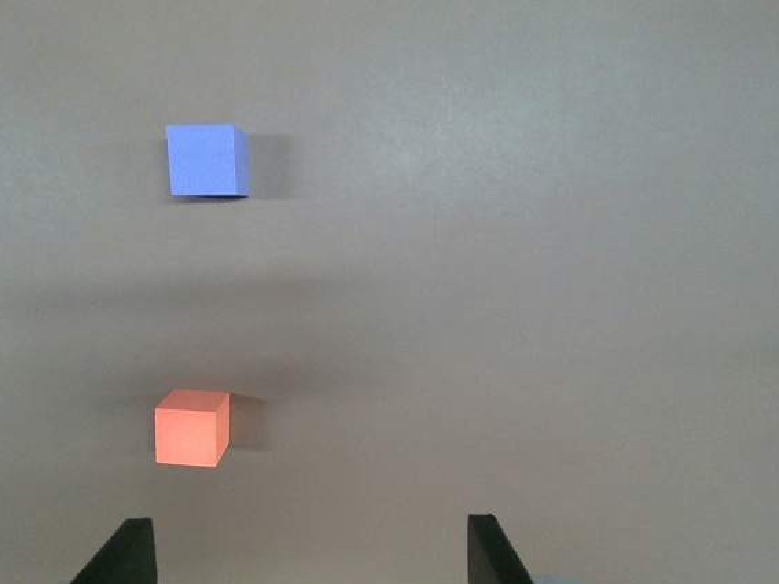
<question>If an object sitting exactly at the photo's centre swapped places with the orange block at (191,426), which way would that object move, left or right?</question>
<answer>left</answer>
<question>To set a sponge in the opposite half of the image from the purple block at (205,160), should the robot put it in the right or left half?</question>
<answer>right</answer>
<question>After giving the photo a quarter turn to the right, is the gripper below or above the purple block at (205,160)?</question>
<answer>below</answer>
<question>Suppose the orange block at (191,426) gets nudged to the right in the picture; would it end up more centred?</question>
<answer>yes</answer>
